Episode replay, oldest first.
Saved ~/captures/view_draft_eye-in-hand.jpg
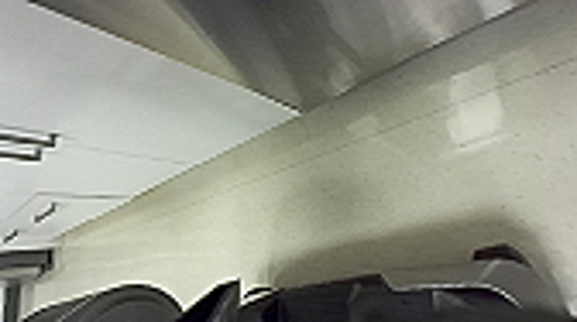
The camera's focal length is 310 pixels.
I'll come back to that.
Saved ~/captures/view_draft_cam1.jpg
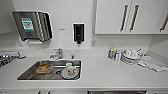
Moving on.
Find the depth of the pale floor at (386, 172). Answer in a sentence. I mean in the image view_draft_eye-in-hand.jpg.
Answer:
Measured from the camera, the pale floor at (386, 172) is 77 cm away.
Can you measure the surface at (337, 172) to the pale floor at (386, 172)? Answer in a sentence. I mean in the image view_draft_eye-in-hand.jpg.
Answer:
The distance from the surface at (337, 172) to the pale floor at (386, 172) is 13 cm.
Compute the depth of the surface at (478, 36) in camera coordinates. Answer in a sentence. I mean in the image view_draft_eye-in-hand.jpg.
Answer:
The camera depth at the surface at (478, 36) is 68 cm.
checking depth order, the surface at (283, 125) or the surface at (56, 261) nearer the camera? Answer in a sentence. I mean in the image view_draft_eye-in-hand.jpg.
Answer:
Comparing the surface at (283, 125) and the surface at (56, 261), the smaller distance from the camera belongs to the surface at (283, 125).
